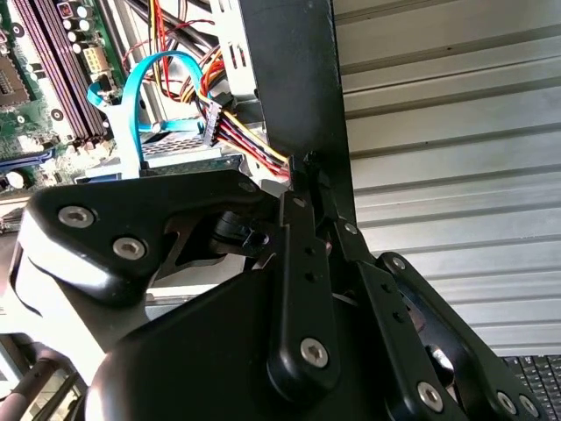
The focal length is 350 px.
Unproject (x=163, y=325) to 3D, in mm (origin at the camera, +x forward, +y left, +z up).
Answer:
(64, 22, -22)

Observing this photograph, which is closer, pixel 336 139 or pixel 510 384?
pixel 510 384

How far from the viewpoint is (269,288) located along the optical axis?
0.281 ft

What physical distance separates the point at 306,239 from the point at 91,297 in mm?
56

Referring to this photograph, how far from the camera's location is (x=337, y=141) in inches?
6.06

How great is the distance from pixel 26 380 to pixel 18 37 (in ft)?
1.58

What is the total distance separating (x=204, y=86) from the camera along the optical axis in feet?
0.68

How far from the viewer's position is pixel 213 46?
233mm

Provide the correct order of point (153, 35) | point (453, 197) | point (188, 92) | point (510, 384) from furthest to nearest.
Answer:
1. point (453, 197)
2. point (188, 92)
3. point (153, 35)
4. point (510, 384)

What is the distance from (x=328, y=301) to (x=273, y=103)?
0.10 metres

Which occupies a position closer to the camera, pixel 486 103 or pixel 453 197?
pixel 486 103

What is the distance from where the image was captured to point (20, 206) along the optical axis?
380mm

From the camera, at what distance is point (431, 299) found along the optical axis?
111 mm

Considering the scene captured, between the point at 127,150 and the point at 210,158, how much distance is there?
5.2 centimetres

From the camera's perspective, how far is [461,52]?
285 millimetres

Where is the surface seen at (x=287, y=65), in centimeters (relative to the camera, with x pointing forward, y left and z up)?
(14.1, -0.3, 5.9)

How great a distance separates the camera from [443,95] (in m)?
0.30

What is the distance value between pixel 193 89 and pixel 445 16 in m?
0.21

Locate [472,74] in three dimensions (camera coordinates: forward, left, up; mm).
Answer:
(292, -164, 114)

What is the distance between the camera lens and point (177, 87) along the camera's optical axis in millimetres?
298

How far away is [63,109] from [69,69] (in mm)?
38

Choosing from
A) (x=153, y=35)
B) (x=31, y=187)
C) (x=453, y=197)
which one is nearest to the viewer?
(x=153, y=35)

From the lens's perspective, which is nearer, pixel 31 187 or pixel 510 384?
pixel 510 384
